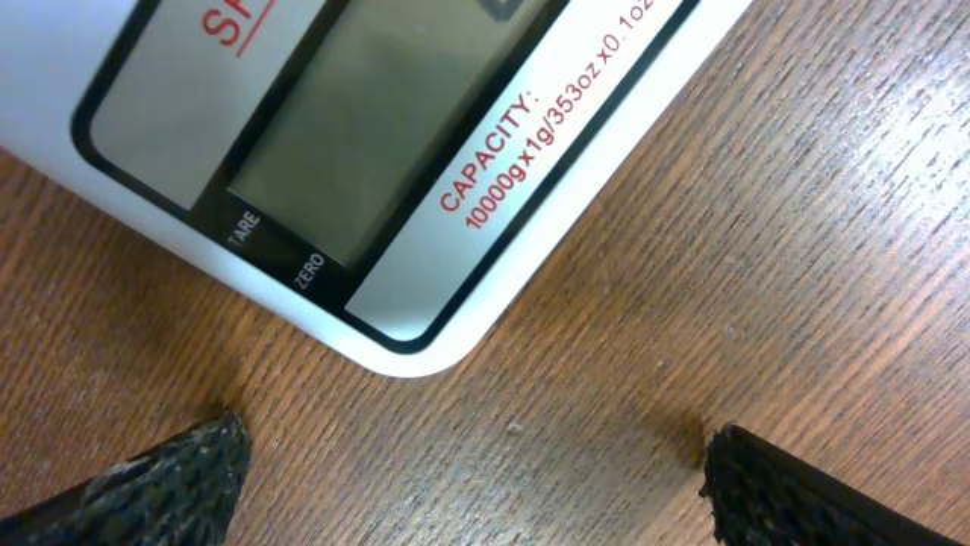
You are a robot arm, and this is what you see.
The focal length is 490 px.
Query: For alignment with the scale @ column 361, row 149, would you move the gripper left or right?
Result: left
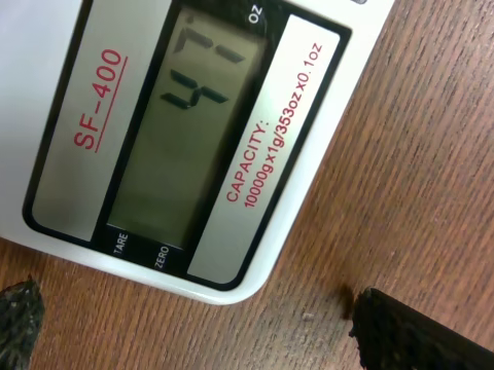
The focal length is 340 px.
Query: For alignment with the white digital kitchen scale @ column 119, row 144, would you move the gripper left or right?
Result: left
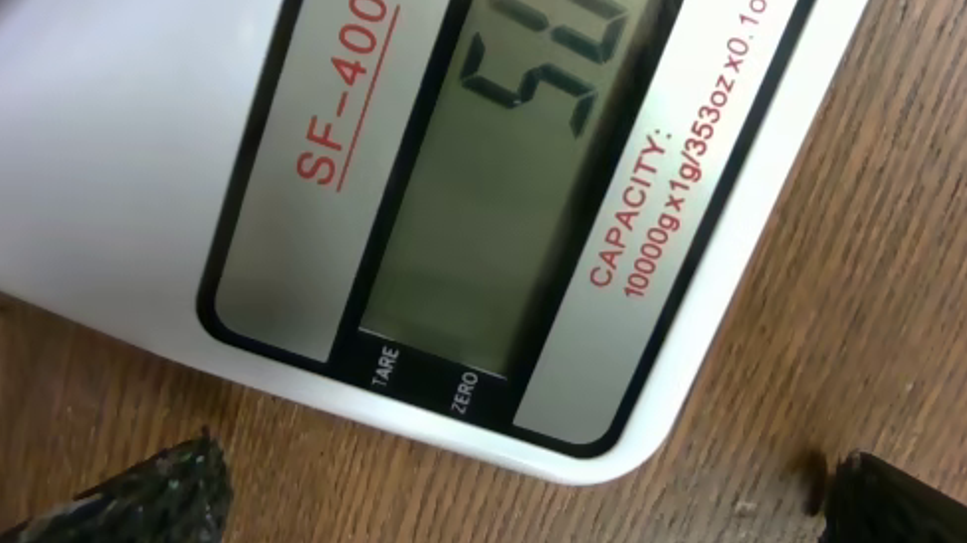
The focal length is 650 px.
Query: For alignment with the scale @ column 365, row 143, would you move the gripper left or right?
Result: left
